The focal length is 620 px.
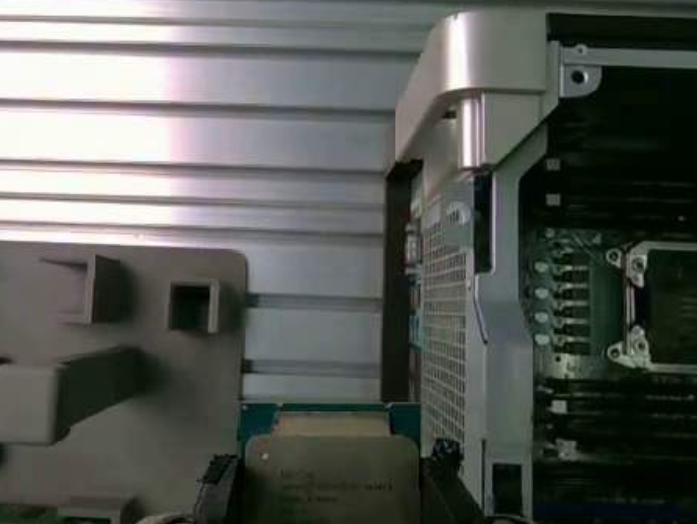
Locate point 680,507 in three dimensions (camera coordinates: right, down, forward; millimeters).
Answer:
(185, 137, 366)

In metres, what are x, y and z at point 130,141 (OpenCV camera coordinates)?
(-0.139, -0.077, 0.381)

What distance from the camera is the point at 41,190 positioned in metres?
0.376

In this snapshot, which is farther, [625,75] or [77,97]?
[77,97]

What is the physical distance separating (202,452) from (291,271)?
120 millimetres

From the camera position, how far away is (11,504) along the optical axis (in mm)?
353

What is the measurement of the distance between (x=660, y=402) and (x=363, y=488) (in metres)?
0.279

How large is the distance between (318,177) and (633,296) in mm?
198

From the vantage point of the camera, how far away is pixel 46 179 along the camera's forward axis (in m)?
0.377

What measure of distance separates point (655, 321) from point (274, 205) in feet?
0.767

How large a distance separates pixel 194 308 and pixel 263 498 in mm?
222

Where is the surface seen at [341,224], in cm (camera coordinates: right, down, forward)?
(-0.5, -2.3, 38.6)

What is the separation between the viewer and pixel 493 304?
0.229m

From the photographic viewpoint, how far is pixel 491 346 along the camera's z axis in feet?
0.705

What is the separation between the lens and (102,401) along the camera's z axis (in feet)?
1.010

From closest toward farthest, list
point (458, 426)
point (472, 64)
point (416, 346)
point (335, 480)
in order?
point (335, 480)
point (472, 64)
point (458, 426)
point (416, 346)

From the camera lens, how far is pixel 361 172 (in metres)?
0.389

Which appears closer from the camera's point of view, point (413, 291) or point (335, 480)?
point (335, 480)

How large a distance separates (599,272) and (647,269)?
0.090ft

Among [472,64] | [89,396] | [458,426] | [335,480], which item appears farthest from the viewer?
[89,396]

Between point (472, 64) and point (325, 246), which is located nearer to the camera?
point (472, 64)

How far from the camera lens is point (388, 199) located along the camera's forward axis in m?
0.371

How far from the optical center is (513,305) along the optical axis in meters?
0.228
